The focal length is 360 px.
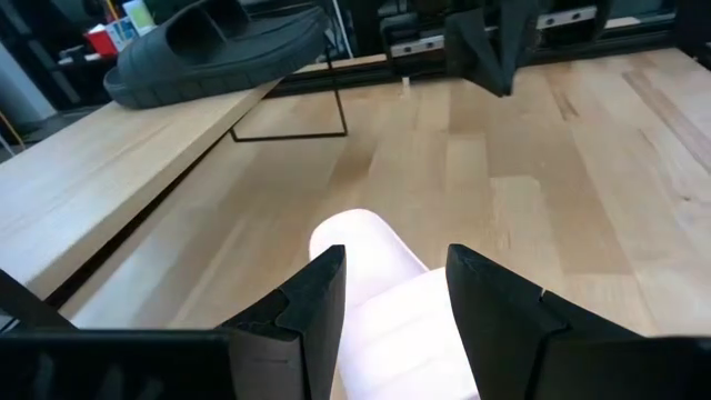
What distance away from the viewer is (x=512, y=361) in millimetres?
70

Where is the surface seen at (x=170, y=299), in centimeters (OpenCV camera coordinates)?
(-18.1, 9.2, 34.4)

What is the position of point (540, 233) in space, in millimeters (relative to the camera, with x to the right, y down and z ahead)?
(160, 27, 315)

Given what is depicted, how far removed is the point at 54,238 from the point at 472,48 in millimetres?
317

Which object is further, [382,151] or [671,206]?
[382,151]

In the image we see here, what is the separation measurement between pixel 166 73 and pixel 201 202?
0.20 m

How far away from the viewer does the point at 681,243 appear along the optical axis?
0.912ft

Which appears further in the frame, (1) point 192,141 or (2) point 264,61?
(2) point 264,61

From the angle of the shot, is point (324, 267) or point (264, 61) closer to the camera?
point (324, 267)

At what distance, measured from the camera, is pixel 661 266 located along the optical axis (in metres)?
0.27

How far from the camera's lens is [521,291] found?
0.08 metres

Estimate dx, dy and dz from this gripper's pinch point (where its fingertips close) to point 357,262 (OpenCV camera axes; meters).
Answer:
(-0.011, 0.030, 0.187)

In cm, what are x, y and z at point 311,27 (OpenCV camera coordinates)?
(-4.5, -17.0, 34.5)

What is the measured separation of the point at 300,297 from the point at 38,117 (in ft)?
17.29

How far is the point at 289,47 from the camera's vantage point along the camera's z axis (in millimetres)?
313

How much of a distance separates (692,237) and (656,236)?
2.4cm

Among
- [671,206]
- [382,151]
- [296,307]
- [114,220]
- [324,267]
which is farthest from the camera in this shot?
[382,151]

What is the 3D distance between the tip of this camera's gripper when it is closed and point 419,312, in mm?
112

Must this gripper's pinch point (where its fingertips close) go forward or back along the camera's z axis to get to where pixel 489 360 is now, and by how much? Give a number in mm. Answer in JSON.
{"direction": "back", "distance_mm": 29}

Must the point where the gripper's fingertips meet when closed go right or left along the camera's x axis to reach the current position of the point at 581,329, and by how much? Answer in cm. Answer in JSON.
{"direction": "right", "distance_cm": 2.8}

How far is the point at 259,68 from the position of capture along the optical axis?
0.31 metres

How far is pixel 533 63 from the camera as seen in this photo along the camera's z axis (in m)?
0.61

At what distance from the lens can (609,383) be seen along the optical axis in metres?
0.05

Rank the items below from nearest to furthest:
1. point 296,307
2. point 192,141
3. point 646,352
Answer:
point 646,352, point 296,307, point 192,141

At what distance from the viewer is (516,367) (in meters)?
0.07

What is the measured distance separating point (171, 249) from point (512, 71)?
1.279ft

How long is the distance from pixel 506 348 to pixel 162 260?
0.41 meters
